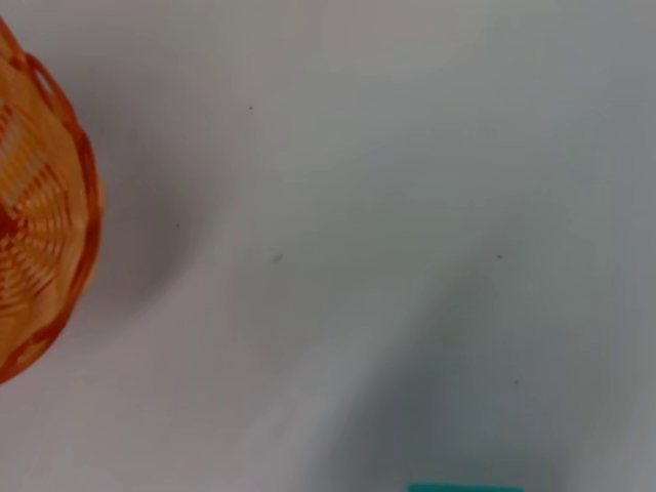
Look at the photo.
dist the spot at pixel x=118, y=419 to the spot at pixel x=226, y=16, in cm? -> 21.1 cm.
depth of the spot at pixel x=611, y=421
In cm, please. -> 27.7 cm.
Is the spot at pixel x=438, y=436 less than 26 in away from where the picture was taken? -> Yes.
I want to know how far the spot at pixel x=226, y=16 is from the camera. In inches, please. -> 13.4 in.
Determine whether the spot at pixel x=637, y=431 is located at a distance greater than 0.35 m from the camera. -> No.
